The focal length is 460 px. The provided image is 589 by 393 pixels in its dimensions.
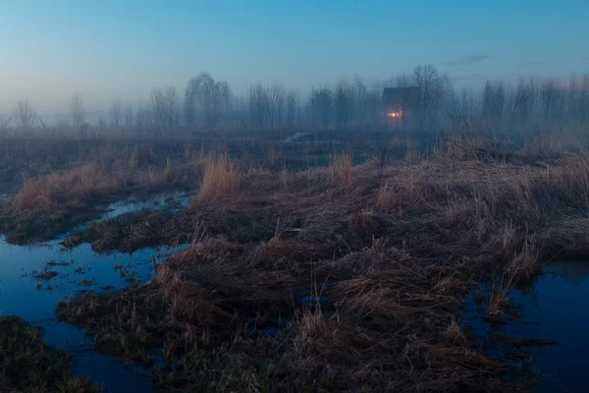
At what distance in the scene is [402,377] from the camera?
382cm

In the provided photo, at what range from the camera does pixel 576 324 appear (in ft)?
17.2

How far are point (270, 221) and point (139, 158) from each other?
11553 millimetres

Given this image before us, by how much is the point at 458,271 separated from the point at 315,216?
3.16 metres

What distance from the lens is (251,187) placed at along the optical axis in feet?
39.9

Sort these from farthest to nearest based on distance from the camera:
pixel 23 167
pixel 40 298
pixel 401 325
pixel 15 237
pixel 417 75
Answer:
pixel 417 75, pixel 23 167, pixel 15 237, pixel 40 298, pixel 401 325

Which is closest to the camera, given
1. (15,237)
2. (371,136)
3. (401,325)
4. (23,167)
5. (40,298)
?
(401,325)

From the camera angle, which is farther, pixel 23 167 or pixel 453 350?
pixel 23 167

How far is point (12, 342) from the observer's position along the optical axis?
438cm

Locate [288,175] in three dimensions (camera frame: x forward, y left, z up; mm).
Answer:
(12523, 173, 571)

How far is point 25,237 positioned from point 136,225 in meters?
2.11

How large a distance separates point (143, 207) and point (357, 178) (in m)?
5.46

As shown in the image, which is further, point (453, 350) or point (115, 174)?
point (115, 174)

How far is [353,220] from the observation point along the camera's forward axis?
809cm

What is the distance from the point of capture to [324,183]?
11.4 meters

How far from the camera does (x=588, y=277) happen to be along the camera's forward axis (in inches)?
262

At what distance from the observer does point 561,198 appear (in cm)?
905

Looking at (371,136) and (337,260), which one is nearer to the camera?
(337,260)

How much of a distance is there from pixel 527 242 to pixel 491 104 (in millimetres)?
34512

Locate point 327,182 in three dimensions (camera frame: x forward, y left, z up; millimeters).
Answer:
(11258, -800, 346)

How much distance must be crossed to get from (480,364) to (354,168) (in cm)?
912

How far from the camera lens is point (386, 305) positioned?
5062mm

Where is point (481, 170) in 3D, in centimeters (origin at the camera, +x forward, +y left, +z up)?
(1086, -439, 61)
